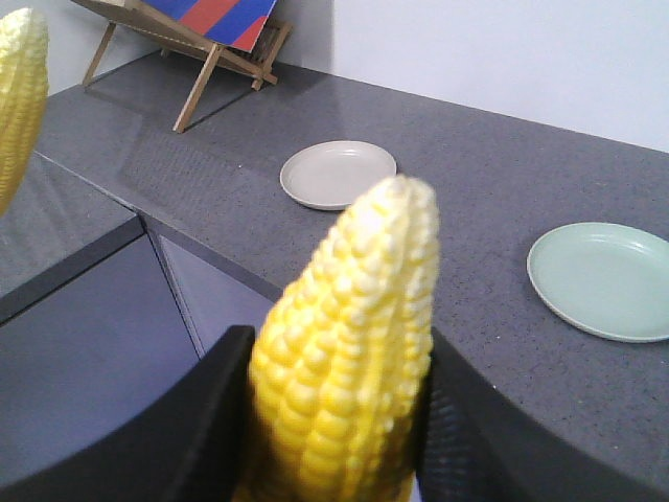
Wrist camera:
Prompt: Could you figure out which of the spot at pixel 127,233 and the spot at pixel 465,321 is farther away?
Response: The more distant is the spot at pixel 127,233.

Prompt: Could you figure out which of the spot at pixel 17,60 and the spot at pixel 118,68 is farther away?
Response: The more distant is the spot at pixel 118,68.

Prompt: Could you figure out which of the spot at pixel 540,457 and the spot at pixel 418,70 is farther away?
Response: The more distant is the spot at pixel 418,70.

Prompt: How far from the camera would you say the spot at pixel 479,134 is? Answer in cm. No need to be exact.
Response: Close to 101 cm.

